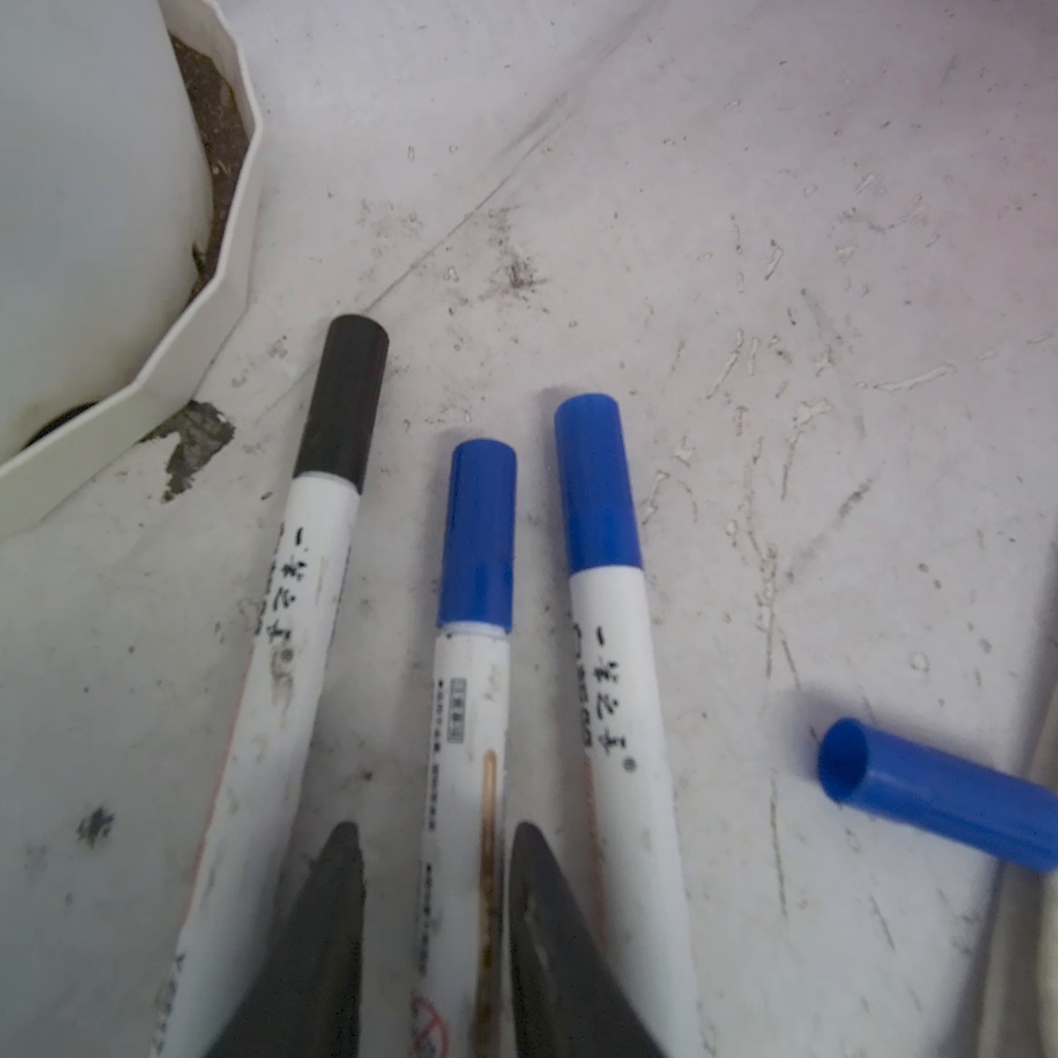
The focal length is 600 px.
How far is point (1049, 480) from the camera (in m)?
0.128
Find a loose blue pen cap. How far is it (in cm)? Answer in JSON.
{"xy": [944, 794], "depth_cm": 9.7}
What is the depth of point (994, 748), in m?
0.110
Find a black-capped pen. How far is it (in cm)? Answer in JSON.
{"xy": [334, 413], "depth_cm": 11.7}
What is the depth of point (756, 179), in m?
0.155
